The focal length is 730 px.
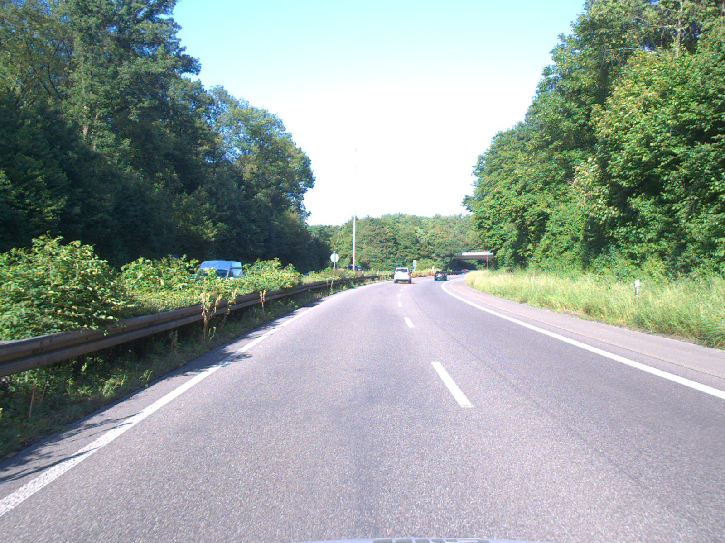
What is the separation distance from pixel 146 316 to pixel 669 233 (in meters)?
24.0

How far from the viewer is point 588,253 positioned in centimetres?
4073

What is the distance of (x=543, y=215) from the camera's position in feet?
181

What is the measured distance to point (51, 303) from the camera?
28.3 ft

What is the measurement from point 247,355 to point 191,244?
6374cm

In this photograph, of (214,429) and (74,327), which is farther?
(74,327)

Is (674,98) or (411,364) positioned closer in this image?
(411,364)

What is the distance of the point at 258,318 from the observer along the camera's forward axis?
21.3 m

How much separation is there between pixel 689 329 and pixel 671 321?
0.67 meters

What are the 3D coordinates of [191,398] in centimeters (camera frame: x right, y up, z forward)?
(-202, -144, 877)

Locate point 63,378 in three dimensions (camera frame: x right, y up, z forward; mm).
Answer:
(-3300, -1126, 8244)

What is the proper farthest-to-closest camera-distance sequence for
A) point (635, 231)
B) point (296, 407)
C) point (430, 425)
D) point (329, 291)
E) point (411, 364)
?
1. point (329, 291)
2. point (635, 231)
3. point (411, 364)
4. point (296, 407)
5. point (430, 425)

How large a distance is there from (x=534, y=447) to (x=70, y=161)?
47.4 metres

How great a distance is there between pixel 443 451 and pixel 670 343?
40.8ft

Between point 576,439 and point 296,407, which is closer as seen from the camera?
point 576,439

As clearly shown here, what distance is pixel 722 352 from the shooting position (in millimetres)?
14932

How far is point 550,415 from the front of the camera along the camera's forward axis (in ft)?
26.1

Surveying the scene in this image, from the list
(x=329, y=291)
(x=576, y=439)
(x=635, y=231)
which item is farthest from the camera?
(x=329, y=291)

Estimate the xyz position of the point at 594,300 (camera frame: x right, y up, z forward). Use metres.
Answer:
(8.29, -0.98, 25.78)

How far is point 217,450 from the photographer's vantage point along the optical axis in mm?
6361

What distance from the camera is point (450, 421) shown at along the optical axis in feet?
25.1

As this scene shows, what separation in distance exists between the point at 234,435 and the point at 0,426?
6.64 ft

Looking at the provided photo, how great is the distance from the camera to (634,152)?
2932 centimetres
